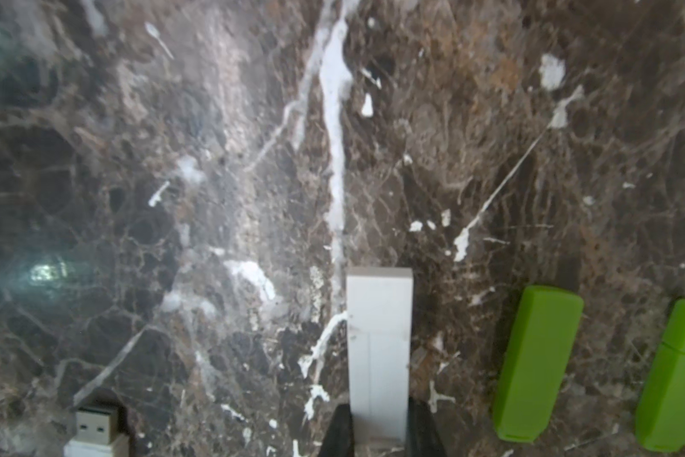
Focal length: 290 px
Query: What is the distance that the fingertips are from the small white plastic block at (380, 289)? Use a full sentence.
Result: The small white plastic block at (380, 289) is located 5 cm from the end effector's fingertips.
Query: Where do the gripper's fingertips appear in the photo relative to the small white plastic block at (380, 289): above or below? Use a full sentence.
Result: In the photo, the gripper's fingertips are below the small white plastic block at (380, 289).
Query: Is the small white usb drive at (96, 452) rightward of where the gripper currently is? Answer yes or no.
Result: no
